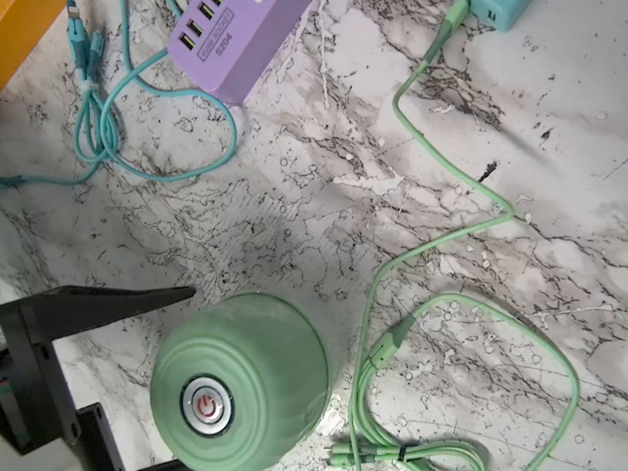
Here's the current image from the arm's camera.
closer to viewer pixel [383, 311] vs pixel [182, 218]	pixel [383, 311]
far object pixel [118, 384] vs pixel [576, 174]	pixel [118, 384]
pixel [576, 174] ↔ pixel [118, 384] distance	0.374 meters
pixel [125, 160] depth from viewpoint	0.361 meters
